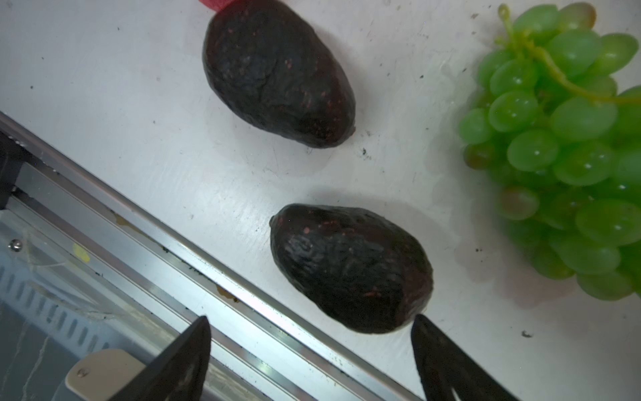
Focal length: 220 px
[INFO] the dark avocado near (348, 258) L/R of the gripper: right
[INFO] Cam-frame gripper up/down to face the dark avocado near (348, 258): up
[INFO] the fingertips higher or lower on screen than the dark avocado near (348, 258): lower
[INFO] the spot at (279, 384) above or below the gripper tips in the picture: below
